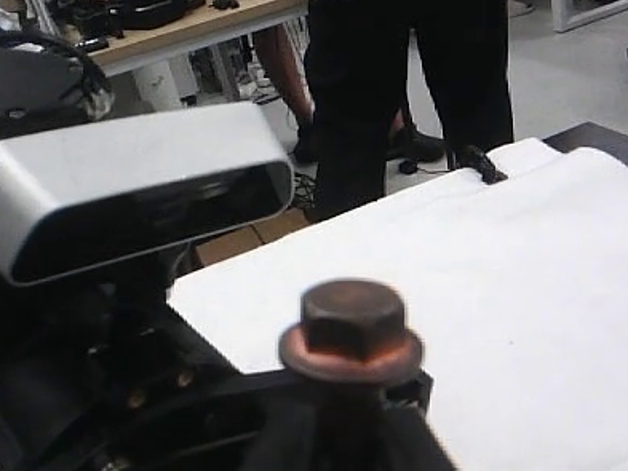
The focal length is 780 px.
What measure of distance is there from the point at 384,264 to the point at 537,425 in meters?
0.239

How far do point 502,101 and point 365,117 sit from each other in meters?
0.286

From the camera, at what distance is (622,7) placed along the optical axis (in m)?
3.422

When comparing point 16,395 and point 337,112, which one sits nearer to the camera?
point 16,395

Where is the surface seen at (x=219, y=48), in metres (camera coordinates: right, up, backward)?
(-0.360, 0.717, -3.052)

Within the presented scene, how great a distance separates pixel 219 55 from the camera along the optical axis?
3.051m

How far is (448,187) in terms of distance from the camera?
77.7 cm

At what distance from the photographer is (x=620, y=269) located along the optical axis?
592 mm

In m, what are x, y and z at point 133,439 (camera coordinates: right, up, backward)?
(-0.043, -0.048, -0.187)

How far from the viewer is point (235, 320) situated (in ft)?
2.168

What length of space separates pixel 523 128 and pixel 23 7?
161.2cm

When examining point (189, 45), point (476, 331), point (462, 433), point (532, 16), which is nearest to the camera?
point (462, 433)

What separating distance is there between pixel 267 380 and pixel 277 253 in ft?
1.762

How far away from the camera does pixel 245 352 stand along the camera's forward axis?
61.5 centimetres

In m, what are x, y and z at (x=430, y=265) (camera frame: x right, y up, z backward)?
(0.099, -0.026, -0.659)

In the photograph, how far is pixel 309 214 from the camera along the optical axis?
6.559ft

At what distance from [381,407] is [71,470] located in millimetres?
102

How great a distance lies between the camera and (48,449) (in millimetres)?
190

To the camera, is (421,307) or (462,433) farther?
(421,307)

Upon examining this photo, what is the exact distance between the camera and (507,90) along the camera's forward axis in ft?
5.186

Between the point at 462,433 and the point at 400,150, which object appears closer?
the point at 462,433

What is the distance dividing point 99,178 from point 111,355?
60 mm

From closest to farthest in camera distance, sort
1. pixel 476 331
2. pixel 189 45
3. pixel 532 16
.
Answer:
pixel 476 331
pixel 189 45
pixel 532 16
